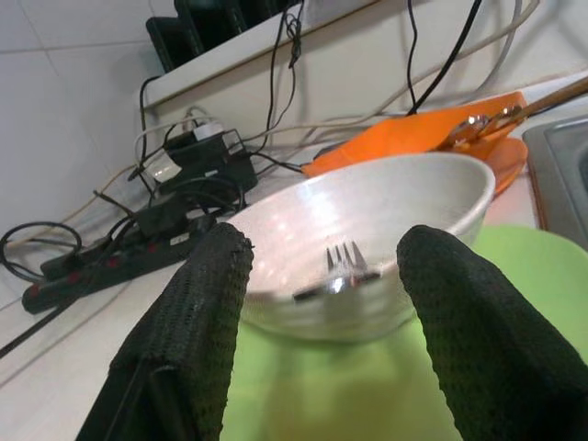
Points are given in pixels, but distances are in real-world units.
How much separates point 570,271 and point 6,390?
40.4cm

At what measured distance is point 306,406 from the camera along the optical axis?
0.155 metres

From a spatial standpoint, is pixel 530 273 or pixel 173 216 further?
pixel 173 216

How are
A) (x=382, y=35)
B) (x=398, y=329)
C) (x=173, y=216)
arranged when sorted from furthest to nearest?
(x=382, y=35) → (x=173, y=216) → (x=398, y=329)

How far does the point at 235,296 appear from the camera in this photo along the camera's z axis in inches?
3.31

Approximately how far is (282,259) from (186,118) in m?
0.552

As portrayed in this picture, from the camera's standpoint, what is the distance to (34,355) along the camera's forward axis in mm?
342

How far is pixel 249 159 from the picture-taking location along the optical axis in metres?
0.666

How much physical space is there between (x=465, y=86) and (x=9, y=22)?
706 millimetres

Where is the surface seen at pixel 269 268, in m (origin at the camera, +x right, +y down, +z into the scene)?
(-0.018, 0.030, 0.230)

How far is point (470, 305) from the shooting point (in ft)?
0.221

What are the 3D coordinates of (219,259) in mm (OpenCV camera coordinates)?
(-18, 9, 83)

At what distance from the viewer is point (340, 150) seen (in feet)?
1.328

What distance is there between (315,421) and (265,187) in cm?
49.2

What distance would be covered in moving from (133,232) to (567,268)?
42.6 cm

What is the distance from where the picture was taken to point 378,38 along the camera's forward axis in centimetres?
52.6

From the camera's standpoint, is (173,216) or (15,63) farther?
(15,63)

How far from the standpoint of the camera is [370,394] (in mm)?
150

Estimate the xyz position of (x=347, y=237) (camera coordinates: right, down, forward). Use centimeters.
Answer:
(3.2, 1.1, 24.3)

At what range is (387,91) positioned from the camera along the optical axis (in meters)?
0.555

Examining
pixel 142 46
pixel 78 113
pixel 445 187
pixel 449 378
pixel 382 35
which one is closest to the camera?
pixel 449 378

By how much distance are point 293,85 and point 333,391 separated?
55.5cm

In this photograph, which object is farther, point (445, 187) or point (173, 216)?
point (173, 216)
